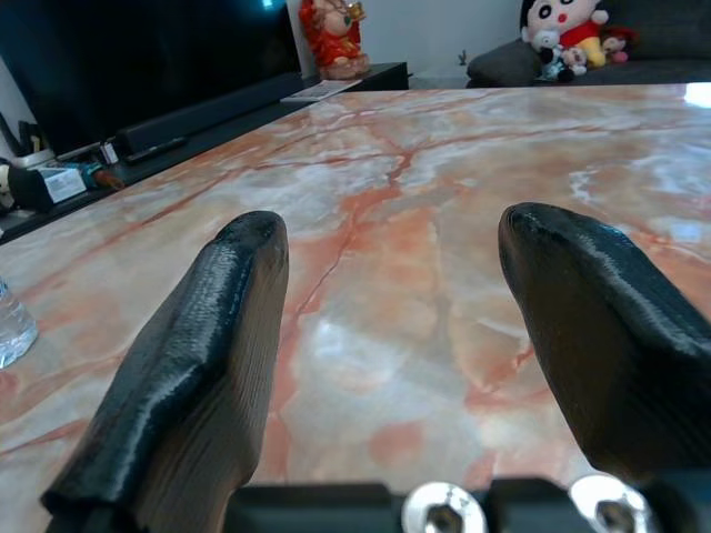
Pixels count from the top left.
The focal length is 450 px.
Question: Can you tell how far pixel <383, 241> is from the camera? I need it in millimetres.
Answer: 347 millimetres.

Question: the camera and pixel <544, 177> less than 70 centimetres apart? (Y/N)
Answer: Y.

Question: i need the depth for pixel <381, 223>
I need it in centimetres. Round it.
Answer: 37 centimetres.

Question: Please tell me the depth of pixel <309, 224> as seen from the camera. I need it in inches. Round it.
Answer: 16 inches.

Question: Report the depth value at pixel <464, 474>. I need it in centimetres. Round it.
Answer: 18 centimetres.

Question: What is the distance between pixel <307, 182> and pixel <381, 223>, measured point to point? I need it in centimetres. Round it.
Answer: 15 centimetres.

